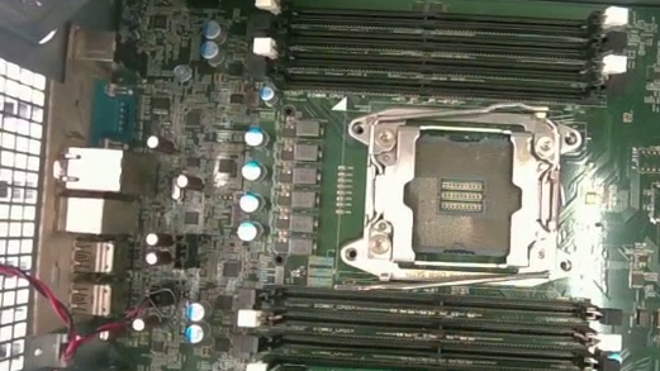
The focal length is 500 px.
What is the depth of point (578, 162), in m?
0.223
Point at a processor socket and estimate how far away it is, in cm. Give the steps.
Location: (461, 196)
Endpoints: (366, 191), (559, 191)
Span in pixels = 559 - 366 = 193 px
Actual span ≈ 8.4 cm
Depth = focal length * actual span / span in pixels = 500 * 8.4 / 193 = 21.8 cm
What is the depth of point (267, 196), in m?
0.225
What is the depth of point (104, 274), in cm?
21.4
